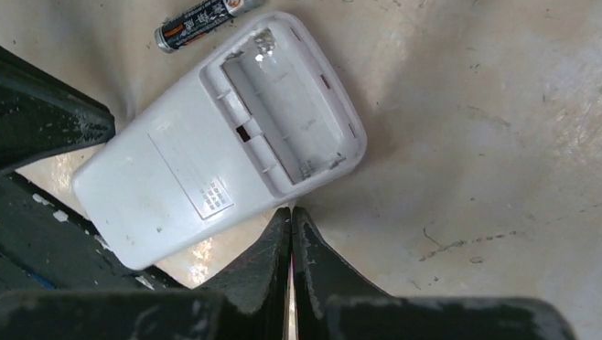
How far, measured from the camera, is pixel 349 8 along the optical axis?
11.6 centimetres

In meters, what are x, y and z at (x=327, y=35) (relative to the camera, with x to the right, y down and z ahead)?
(0.008, -0.042, 0.122)

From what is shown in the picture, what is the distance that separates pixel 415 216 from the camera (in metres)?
0.132

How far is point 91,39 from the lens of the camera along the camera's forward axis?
164 millimetres

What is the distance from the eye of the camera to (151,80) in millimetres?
158

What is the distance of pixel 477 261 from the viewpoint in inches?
5.08

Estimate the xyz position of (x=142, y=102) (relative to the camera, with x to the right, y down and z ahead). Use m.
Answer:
(-0.066, -0.028, 0.164)

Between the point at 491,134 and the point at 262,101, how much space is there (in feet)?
0.232

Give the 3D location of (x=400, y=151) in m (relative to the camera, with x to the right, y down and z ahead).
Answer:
(0.032, -0.006, 0.126)

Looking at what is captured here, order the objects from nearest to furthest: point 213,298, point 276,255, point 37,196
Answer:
point 213,298 < point 276,255 < point 37,196

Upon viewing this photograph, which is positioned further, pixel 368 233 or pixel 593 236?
pixel 368 233

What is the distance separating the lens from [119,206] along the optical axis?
16.3 cm

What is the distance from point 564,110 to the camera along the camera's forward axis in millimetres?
103

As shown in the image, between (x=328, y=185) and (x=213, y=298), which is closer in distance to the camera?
(x=213, y=298)

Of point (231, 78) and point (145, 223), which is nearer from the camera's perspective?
point (231, 78)

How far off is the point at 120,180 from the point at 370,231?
100 mm

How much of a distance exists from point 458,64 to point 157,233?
0.412 ft

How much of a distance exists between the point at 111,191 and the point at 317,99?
0.098 metres

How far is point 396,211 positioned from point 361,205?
0.040 ft

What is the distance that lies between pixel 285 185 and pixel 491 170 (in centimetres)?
6.3

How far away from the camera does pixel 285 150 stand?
131mm

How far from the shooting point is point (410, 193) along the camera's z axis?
5.12 inches

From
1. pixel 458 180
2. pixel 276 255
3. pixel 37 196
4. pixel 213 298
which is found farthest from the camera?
pixel 37 196
